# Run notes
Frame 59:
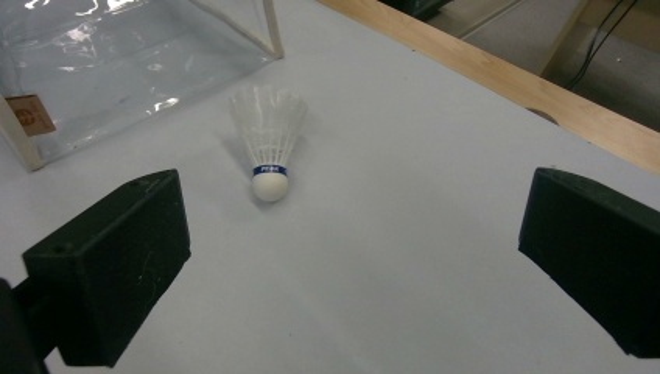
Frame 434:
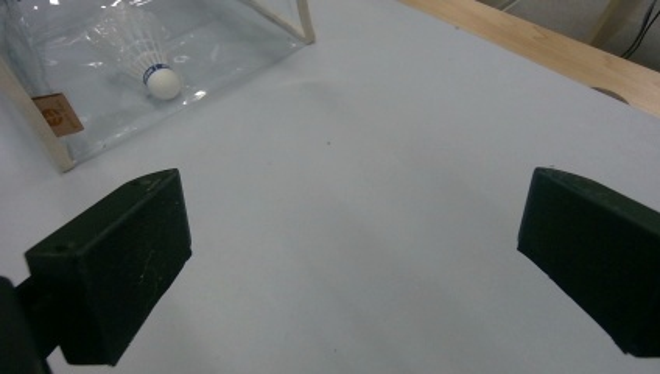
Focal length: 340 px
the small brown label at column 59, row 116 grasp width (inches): 0.7
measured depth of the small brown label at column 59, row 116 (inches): 9.1
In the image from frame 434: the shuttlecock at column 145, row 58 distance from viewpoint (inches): 12.5
